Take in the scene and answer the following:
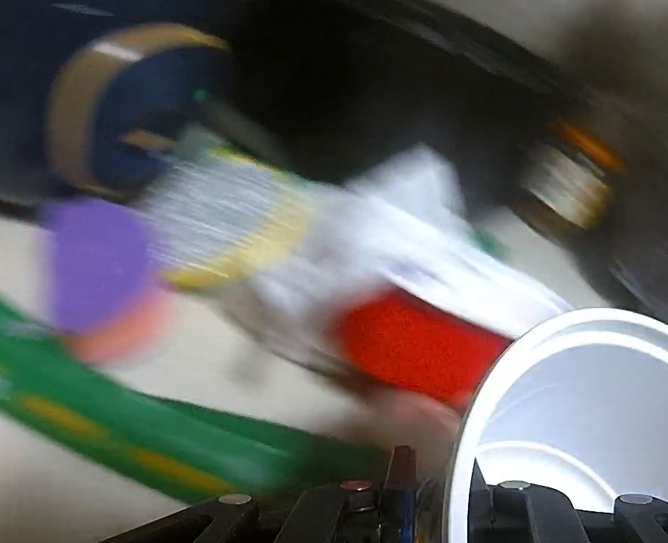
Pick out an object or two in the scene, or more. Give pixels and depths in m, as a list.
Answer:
- blue rice cooker (84, 59): 0.250 m

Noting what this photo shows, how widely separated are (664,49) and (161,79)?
521mm

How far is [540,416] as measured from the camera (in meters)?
0.169

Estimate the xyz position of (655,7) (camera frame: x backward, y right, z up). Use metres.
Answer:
(-0.478, 0.333, 0.303)

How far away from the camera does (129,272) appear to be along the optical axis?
0.244 metres

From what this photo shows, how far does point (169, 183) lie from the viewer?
1.096 ft

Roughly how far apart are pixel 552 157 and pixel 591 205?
65 mm

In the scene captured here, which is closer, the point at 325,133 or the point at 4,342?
the point at 4,342

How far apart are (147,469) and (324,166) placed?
0.260 metres

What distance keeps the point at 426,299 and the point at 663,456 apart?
0.370ft

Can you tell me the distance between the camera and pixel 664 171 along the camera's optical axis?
0.407 m

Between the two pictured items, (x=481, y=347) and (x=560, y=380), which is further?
(x=481, y=347)

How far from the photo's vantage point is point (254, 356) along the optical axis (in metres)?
0.288

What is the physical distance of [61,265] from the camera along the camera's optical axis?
24.6 centimetres

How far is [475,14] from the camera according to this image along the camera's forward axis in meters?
0.592

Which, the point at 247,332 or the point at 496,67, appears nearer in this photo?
the point at 247,332

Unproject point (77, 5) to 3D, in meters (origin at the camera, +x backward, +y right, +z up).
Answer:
(-0.235, -0.134, 0.135)

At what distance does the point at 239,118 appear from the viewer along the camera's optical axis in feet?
1.446
